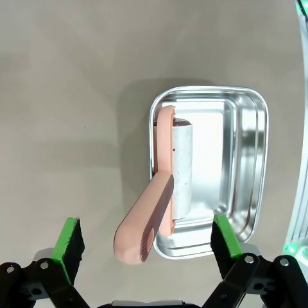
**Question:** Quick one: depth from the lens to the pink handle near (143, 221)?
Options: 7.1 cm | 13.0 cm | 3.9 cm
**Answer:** 13.0 cm

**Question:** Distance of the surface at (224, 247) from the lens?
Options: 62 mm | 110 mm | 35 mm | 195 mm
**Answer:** 110 mm

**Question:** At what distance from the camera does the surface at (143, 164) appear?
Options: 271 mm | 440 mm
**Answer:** 271 mm

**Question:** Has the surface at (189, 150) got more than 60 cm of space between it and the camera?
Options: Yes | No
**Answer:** No

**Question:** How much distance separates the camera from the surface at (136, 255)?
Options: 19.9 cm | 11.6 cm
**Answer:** 11.6 cm

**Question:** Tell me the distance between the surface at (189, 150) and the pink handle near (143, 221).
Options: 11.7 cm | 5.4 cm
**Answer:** 11.7 cm

